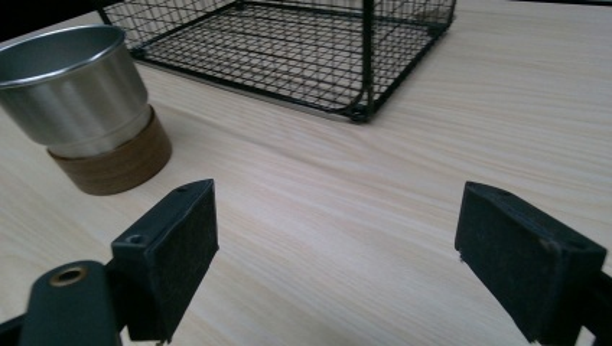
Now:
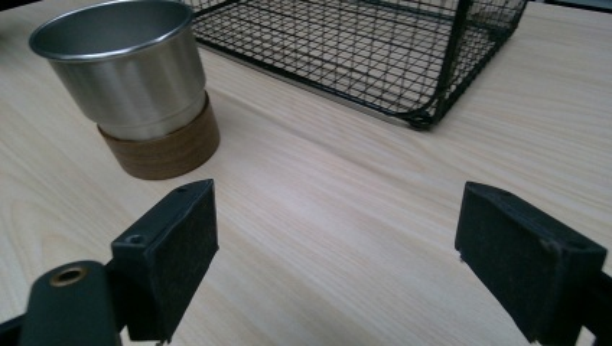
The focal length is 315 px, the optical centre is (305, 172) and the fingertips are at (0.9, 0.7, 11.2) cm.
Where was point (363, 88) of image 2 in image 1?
[304, 90]
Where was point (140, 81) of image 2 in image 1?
[79, 99]
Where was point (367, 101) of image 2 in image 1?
[309, 102]
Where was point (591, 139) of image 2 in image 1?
[517, 115]
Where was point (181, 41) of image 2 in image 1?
[114, 59]
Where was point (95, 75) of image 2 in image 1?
[33, 98]
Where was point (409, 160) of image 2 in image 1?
[347, 152]
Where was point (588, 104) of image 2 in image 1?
[516, 85]
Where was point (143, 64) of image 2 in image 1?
[78, 84]
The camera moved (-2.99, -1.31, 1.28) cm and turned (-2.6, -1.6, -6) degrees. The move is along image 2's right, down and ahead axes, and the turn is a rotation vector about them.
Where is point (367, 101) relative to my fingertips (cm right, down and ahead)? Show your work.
Match in image 1: (309, 102)
Lens distortion: small
Without the rotation = (309, 102) rotated by (2.6, 1.6, 6) degrees = (326, 88)
Shift in x = 326 - 367 = -41 px
Pixels from centre = 326 - 305 = 21 px
Depth = (focal length * move right - pixels from centre * move ahead) / shift = (315 * (-2.99) - 21 * 1.28) / (-41) = (-941.85 - 26.88) / (-41) = -968.73 / (-41) = 23.6 cm
Right of the camera = (x - centre x) * depth / focal length = (367 - 305) * 23.6 / 315 = 4.6 cm
Down from the camera = (y - centre y) * depth / focal length = (101 - 172) * 23.6 / 315 = -5.3 cm
From the fingertips = (right, down, depth) - fingertips = (4.6, -5.3, 23.6) - (0.9, 0.7, 11.2) = (3.7, -6.0, 12.4) cm
Is that point where the fingertips would close? no
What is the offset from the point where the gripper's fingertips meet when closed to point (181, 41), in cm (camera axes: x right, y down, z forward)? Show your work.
Match in image 1: (114, 59)
Lens distortion: small
Without the rotation = (114, 59) rotated by (2.6, 1.6, 6) degrees = (136, 25)
Shift in x = 136 - 181 = -45 px
Pixels from centre = 136 - 305 = -169 px
Depth = (focal length * move right - pixels from centre * move ahead) / shift = (315 * (-2.99) - (-169) * 1.28) / (-45) = (-941.85 - (-216.32)) / (-45) = -725.53 / (-45) = 16.1 cm
Right of the camera = (x - centre x) * depth / focal length = (181 - 305) * 16.1 / 315 = -6.3 cm
Down from the camera = (y - centre y) * depth / focal length = (41 - 172) * 16.1 / 315 = -6.7 cm
From the fingertips = (right, down, depth) - fingertips = (-6.3, -6.7, 16.1) - (0.9, 0.7, 11.2) = (-7.2, -7.4, 4.9) cm
Is that point where the fingertips would close? no
